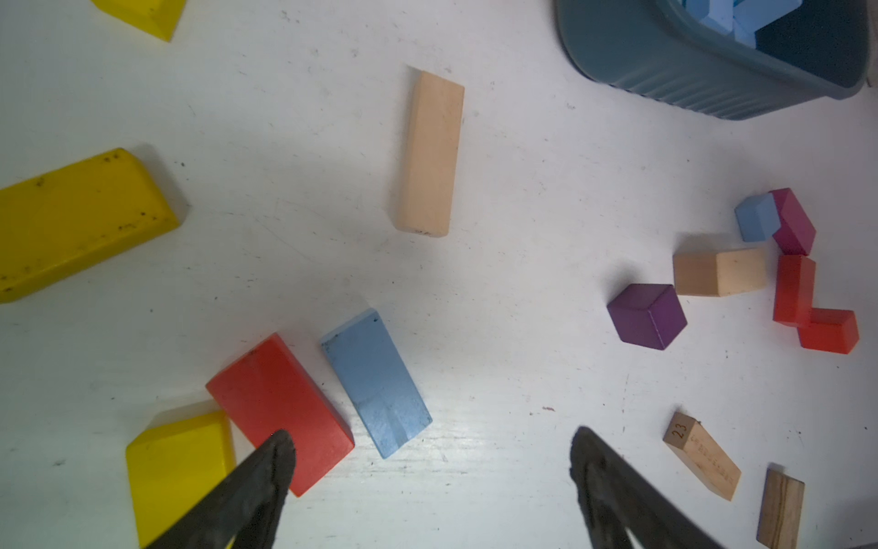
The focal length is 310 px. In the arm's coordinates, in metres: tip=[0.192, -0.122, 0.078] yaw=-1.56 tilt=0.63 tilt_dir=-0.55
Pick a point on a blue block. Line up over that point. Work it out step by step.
Blue block: at (358, 347)
Going straight down, the gripper lands at: (392, 390)
Gap right in the image ≈ -0.017 m
Gap up in the image ≈ 0.020 m
Image right, in the arm's axes = (cos(yaw), sin(yaw)) = (cos(-1.56), sin(-1.56)) = (0.011, -1.000)
Image up, in the arm's axes = (-sin(yaw), cos(yaw)) = (1.000, 0.011)
Move = gap right × image right + gap up × image up = -0.017 × (0.011, -1.000) + 0.020 × (1.000, 0.011) = (0.020, 0.017) m
Goal = tip + move = (0.192, -0.122) + (0.020, 0.017) = (0.212, -0.105) m
Length of the move = √(0.020² + 0.017²) = 0.026 m
Lined up before moving (within 0.02 m)? 0.026 ≥ 0.02, so no
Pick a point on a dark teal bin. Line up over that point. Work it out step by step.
Dark teal bin: at (638, 44)
Going straight down, the gripper lands at: (392, 390)
Gap right in the image ≈ 0.130 m
Gap up in the image ≈ 0.171 m
Image right, in the arm's axes = (cos(yaw), sin(yaw)) = (cos(-1.56), sin(-1.56)) = (0.011, -1.000)
Image up, in the arm's axes = (-sin(yaw), cos(yaw)) = (1.000, 0.011)
Move = gap right × image right + gap up × image up = 0.130 × (0.011, -1.000) + 0.171 × (1.000, 0.011) = (0.172, -0.128) m
Goal = tip + move = (0.192, -0.122) + (0.172, -0.128) = (0.364, -0.250) m
Length of the move = √(0.172² + (-0.128)²) = 0.214 m
Lined up before moving (within 0.02 m)? 0.214 ≥ 0.02, so no
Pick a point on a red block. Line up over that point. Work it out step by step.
Red block: at (270, 397)
Going straight down, the gripper lands at: (392, 390)
Gap right in the image ≈ -0.052 m
Gap up in the image ≈ 0.004 m
Image right, in the arm's axes = (cos(yaw), sin(yaw)) = (cos(-1.56), sin(-1.56)) = (0.011, -1.000)
Image up, in the arm's axes = (-sin(yaw), cos(yaw)) = (1.000, 0.011)
Move = gap right × image right + gap up × image up = -0.052 × (0.011, -1.000) + 0.004 × (1.000, 0.011) = (0.003, 0.052) m
Goal = tip + move = (0.192, -0.122) + (0.003, 0.052) = (0.195, -0.070) m
Length of the move = √(0.003² + 0.052²) = 0.052 m
Lined up before moving (within 0.02 m)? 0.052 ≥ 0.02, so no
